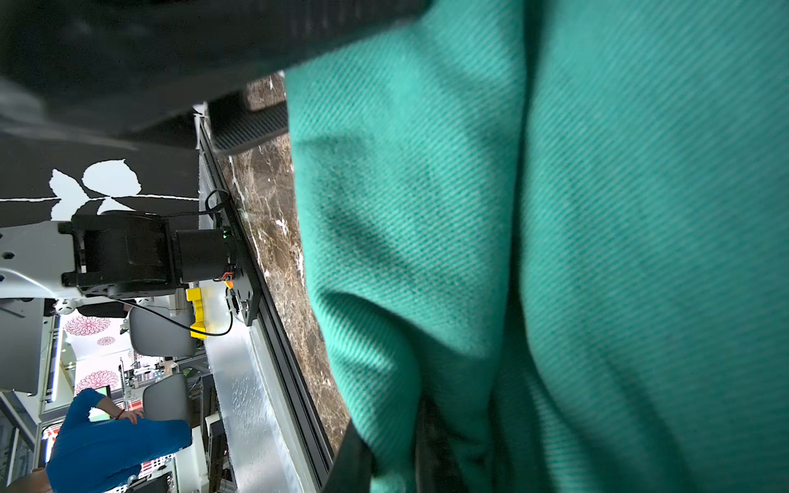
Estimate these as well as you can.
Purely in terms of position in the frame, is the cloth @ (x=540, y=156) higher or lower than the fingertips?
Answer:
In the frame, the cloth @ (x=540, y=156) appears higher than the fingertips.
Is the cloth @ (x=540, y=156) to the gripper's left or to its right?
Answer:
Relative to the end effector, the cloth @ (x=540, y=156) falls on the right.
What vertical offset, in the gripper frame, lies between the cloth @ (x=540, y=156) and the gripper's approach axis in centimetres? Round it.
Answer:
Measured in the wrist cam image, the cloth @ (x=540, y=156)'s vertical distance from the end effector's aim line is 8 cm up.
